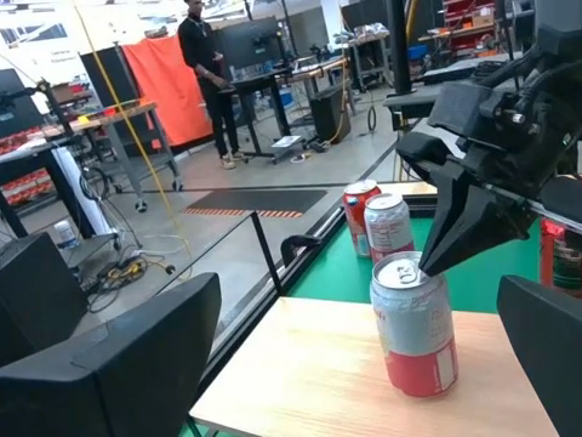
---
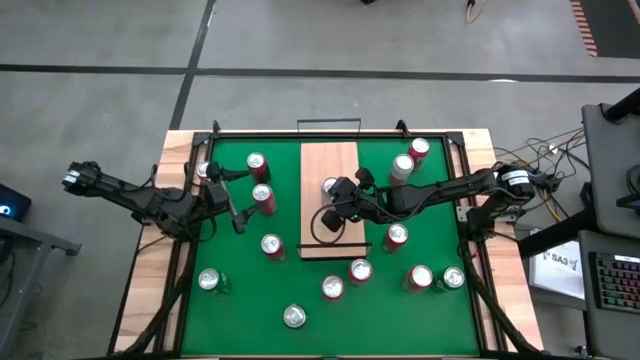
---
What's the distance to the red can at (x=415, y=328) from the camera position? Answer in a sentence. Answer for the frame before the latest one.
The red can at (x=415, y=328) sits about 0.31 m away.
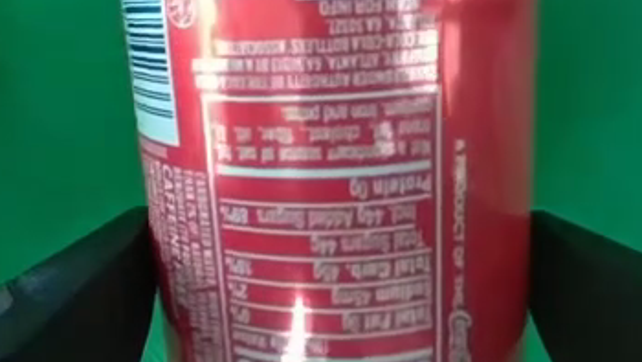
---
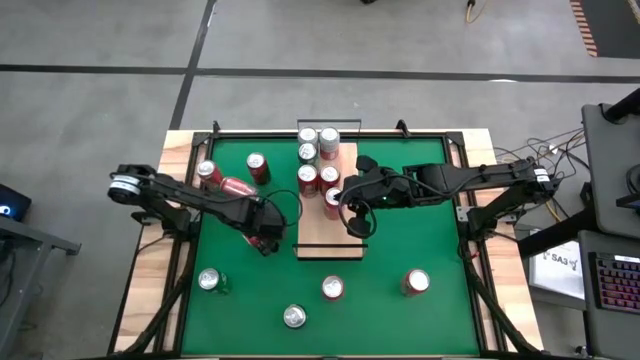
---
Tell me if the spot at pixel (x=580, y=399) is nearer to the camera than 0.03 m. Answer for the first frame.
no
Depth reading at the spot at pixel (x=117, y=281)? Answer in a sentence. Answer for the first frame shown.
It's about 2.90 m away.
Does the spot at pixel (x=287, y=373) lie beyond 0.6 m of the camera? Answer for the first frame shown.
no
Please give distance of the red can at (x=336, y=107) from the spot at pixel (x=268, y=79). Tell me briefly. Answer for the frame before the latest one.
0.01 m
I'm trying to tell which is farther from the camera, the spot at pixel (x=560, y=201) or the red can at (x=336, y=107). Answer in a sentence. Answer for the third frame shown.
The spot at pixel (x=560, y=201) is further.
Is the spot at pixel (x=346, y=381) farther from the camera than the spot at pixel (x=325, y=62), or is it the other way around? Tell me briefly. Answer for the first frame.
The spot at pixel (x=325, y=62).
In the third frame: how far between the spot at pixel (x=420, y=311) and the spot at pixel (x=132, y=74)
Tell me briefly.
Straight line: 0.05 m.
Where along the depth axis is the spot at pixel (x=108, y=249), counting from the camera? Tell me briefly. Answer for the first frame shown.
Roughly 3.45 m from the viewpoint.
